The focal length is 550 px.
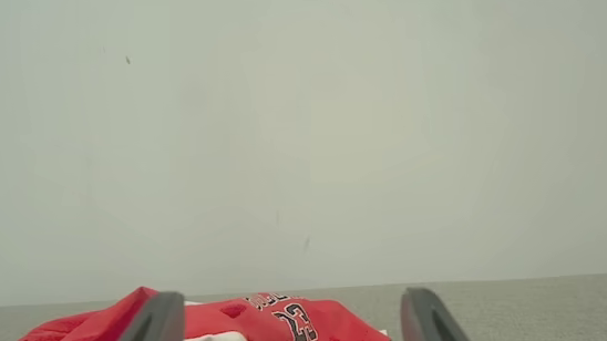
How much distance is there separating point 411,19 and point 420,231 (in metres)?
0.241

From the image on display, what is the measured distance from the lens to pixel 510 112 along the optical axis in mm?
640

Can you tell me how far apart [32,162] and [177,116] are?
21.9 cm

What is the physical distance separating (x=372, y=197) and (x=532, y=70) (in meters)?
0.224

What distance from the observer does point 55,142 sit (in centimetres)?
74.1

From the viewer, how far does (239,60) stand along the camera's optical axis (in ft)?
2.244

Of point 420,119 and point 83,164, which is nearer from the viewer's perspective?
point 420,119

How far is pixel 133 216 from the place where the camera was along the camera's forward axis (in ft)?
2.418

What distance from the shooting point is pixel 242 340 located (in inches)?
10.28

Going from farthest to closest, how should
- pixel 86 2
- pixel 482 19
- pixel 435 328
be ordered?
1. pixel 86 2
2. pixel 482 19
3. pixel 435 328

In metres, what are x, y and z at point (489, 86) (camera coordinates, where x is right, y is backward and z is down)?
(0.209, -0.641, -0.091)

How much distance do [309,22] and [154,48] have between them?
19.0 centimetres

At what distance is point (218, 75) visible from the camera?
69.1 cm

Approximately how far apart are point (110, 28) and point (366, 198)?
0.371 meters

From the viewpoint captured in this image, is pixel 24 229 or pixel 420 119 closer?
pixel 420 119

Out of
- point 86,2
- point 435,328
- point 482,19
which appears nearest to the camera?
point 435,328

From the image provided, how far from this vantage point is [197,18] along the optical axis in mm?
687

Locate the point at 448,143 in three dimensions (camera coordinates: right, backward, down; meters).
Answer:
(0.169, -0.655, -0.030)

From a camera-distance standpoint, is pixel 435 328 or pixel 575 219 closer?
pixel 435 328

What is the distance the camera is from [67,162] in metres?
0.742

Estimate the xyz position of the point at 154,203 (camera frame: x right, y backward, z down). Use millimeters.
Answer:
(-197, -729, 44)

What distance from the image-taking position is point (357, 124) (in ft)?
2.199

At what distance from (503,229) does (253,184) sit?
315mm
